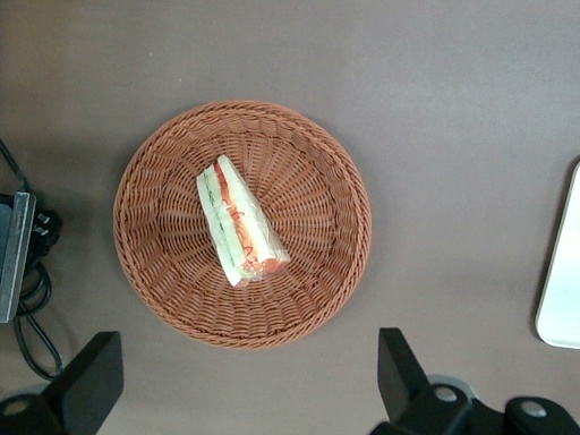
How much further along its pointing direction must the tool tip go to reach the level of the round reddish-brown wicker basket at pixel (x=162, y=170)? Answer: approximately 0.359 m
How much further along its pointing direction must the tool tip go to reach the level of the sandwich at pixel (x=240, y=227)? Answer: approximately 0.289 m
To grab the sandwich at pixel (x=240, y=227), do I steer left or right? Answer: left
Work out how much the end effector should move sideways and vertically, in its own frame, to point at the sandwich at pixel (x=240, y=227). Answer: 0.059 m left, 0.037 m down
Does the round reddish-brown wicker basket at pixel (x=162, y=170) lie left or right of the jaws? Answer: left
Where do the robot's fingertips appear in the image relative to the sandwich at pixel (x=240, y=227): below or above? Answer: below
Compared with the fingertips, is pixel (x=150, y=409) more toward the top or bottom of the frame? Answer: bottom
